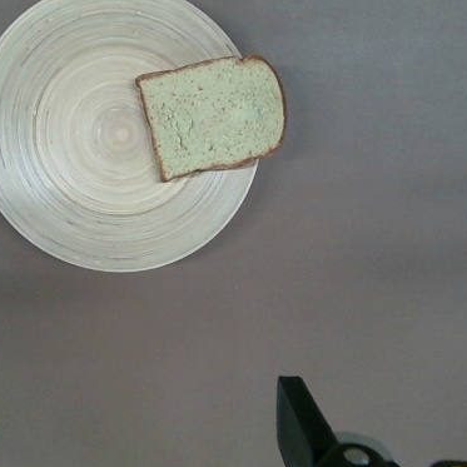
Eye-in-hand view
To grasp the bread seen at column 214, row 112, the jaws have to slide right.
The plate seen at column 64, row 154 lies roughly 408 millimeters from the fingertips.
Moving straight along its axis, the tool tip reaches the level of the bread seen at column 214, row 112 after 344 millimeters.
